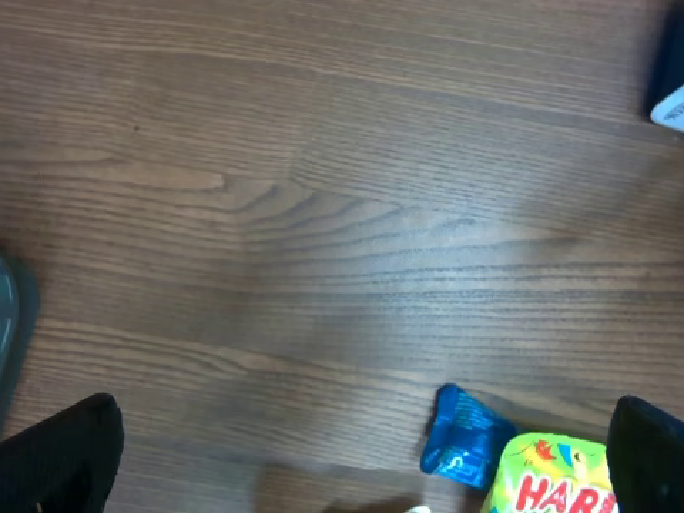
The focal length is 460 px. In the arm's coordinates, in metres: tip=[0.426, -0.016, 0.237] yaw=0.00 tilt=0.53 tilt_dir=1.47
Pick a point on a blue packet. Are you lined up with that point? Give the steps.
Blue packet: at (473, 433)
Where the gripper would land: (337, 329)
Offset right in the image ≈ 0.092 m
Offset up in the image ≈ -0.068 m
Image right, in the arm's axes = (cos(yaw), sin(yaw)) = (cos(0.00), sin(0.00)) = (1.000, 0.000)
Image up, in the arm's axes = (-sin(yaw), cos(yaw)) = (0.000, 1.000)
Move = offset right × image right + offset up × image up = 0.092 × (1.000, 0.000) + (-0.068) × (0.000, 1.000) = (0.092, -0.068) m
Target = tip + move = (0.426, -0.016) + (0.092, -0.068) = (0.518, -0.084) m
Distance to move = √(0.092² + (-0.068)²) = 0.114 m
Lined up (within 0.02 m)? 0.114 ≥ 0.02, so no
